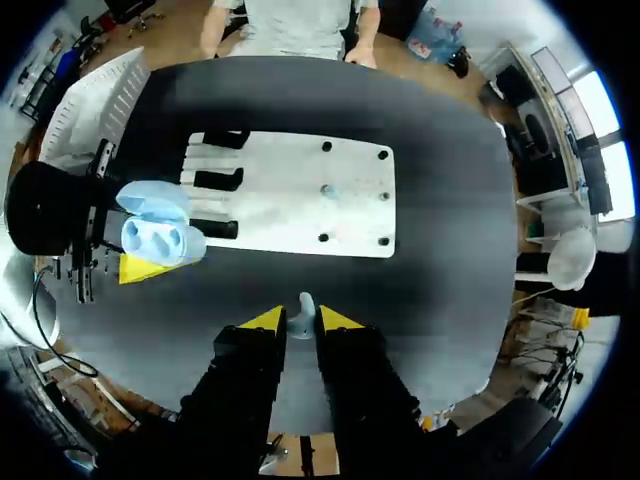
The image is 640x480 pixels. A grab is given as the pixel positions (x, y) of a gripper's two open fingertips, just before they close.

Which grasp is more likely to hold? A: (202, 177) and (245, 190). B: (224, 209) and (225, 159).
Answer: B

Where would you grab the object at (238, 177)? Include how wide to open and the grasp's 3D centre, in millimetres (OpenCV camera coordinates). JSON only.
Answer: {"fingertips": [[219, 199], [224, 167]], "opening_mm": 42, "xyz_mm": [-108, -62, 246]}

